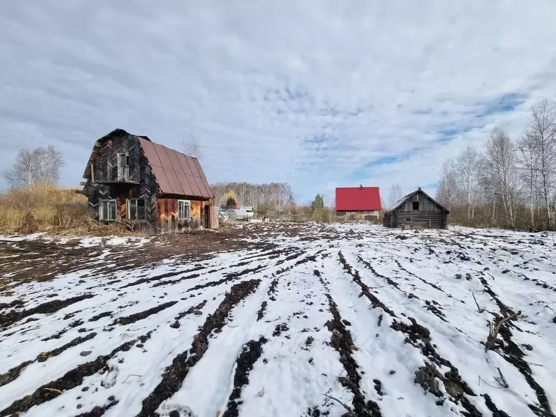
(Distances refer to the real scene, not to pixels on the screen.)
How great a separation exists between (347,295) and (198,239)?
474 inches

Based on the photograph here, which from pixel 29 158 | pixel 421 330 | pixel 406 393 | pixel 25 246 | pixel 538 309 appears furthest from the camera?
pixel 29 158

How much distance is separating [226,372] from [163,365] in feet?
2.81

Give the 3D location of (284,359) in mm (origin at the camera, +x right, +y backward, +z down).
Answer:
(87, -3496, 2105)

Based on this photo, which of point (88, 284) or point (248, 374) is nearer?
point (248, 374)

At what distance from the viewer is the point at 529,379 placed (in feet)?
9.98

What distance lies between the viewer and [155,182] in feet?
58.4

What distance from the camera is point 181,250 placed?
12.2 metres

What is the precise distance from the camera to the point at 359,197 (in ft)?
148

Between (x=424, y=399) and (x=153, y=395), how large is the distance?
300 centimetres

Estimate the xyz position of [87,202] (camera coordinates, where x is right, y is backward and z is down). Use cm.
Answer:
(-1538, -2022, -46)

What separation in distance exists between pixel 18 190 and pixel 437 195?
58094 millimetres

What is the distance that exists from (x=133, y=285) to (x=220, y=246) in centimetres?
713

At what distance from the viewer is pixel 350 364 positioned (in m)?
3.40

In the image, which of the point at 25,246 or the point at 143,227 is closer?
the point at 25,246

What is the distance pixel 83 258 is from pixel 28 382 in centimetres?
845

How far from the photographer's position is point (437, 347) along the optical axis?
3.74 m

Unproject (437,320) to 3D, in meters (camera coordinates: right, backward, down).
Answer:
(2.87, -4.51, 2.02)

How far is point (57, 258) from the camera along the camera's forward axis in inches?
388

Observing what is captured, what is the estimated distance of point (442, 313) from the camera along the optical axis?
489cm

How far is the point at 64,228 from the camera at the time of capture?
1661 centimetres

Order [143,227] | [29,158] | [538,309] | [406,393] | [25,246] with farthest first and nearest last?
1. [29,158]
2. [143,227]
3. [25,246]
4. [538,309]
5. [406,393]

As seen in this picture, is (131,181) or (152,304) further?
(131,181)
